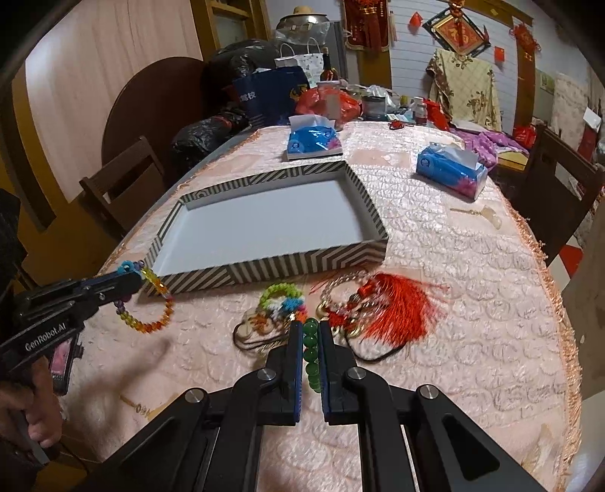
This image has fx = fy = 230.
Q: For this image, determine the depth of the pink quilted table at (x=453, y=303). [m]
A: Somewhere near 0.214 m.
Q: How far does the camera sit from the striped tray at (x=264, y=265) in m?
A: The camera is 0.251 m from the striped tray at (x=264, y=265).
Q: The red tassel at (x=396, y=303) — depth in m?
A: The red tassel at (x=396, y=303) sits about 0.223 m away.
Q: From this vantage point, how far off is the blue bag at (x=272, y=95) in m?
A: About 0.725 m from the camera.
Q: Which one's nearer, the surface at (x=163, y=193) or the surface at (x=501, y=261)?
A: The closer one is the surface at (x=501, y=261).
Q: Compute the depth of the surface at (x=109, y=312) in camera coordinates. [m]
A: 0.275 m from the camera.
